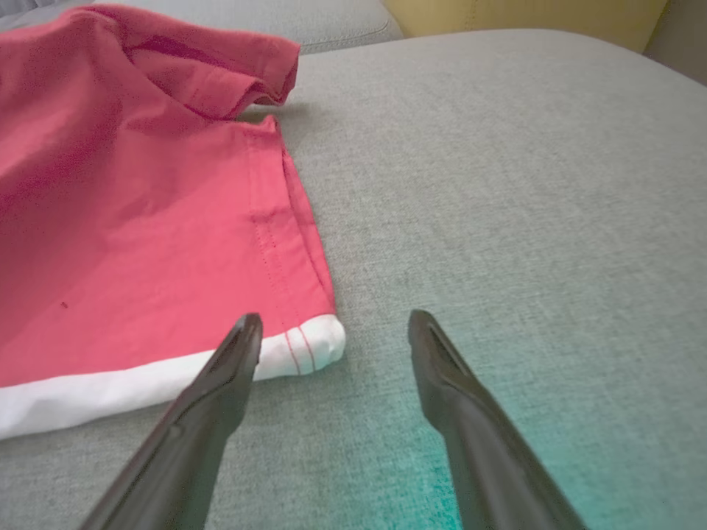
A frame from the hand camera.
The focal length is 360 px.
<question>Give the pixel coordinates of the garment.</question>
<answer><65, 220></answer>
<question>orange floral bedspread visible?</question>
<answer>no</answer>
